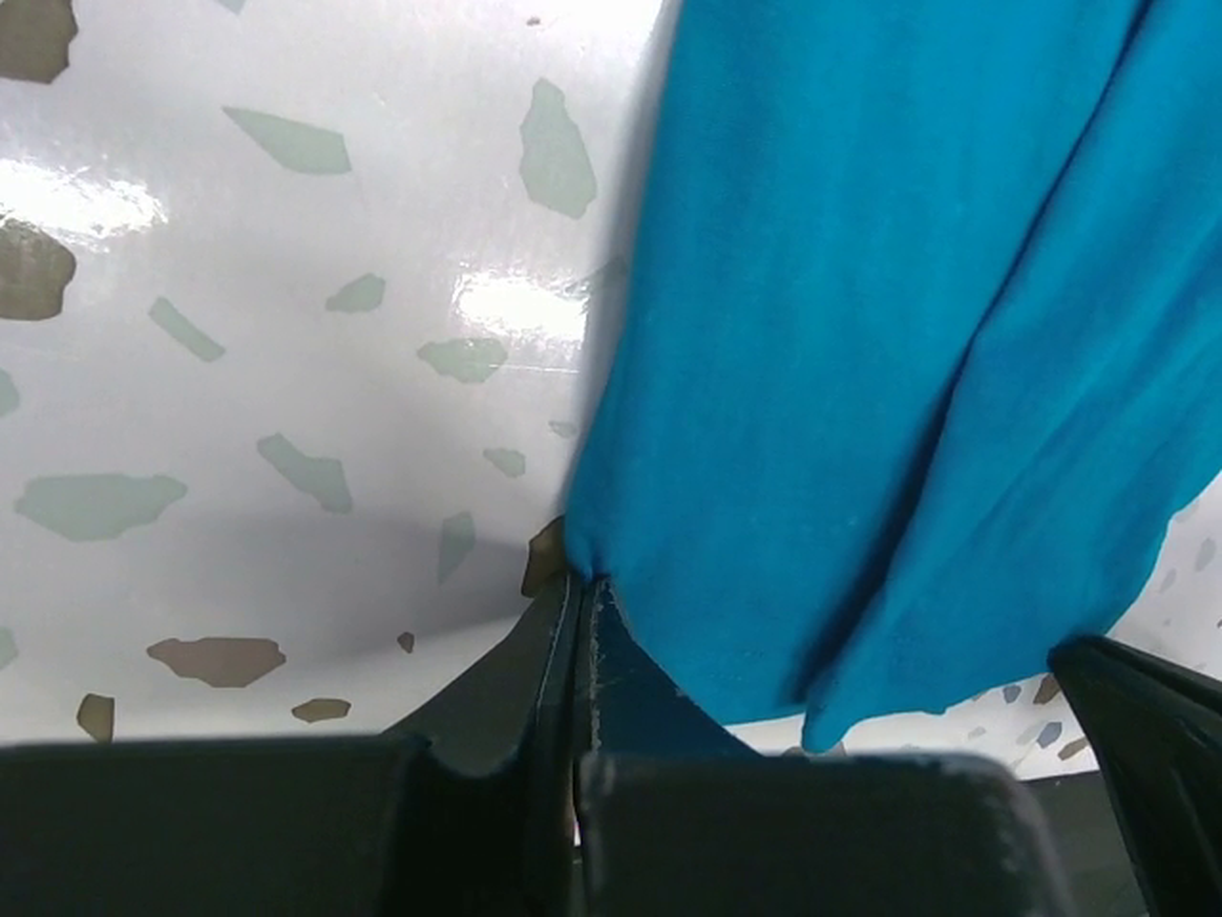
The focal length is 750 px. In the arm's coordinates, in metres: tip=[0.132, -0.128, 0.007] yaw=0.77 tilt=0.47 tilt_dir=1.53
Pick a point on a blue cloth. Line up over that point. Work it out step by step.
Blue cloth: pixel (909, 419)
Where the gripper would land: (580, 585)
Offset right in the image ≈ 0.073 m
Offset up in the image ≈ 0.025 m
Image right, in the arm's axes = (cos(yaw), sin(yaw)) = (cos(0.77), sin(0.77)) = (0.718, 0.696)
Image up, in the arm's axes = (-sin(yaw), cos(yaw)) = (-0.696, 0.718)
Move = offset right · image right + offset up · image up = 0.073 · (0.718, 0.696) + 0.025 · (-0.696, 0.718) = (0.035, 0.069) m
New position = tip + move = (0.132, -0.128) + (0.035, 0.069) = (0.167, -0.059) m
Length of the move = √(0.035² + 0.069²) = 0.077 m
Lined up before moving (within 0.02 m)? 0.077 ≥ 0.02, so no
